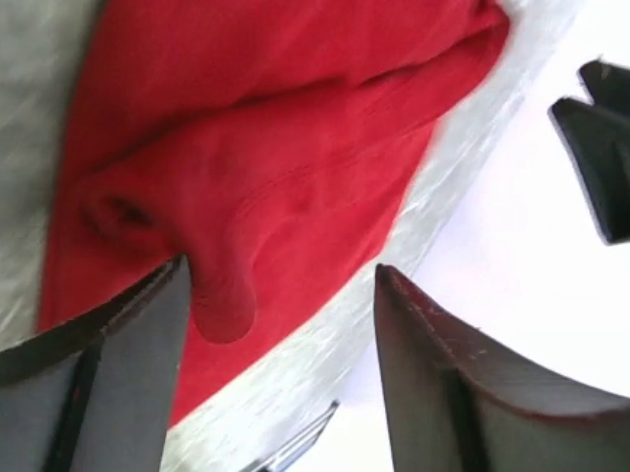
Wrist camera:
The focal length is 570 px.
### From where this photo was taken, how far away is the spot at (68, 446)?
About 77 mm

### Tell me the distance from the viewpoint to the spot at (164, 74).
About 149 mm

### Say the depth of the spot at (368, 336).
About 709 mm

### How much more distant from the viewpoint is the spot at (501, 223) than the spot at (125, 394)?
About 601 mm

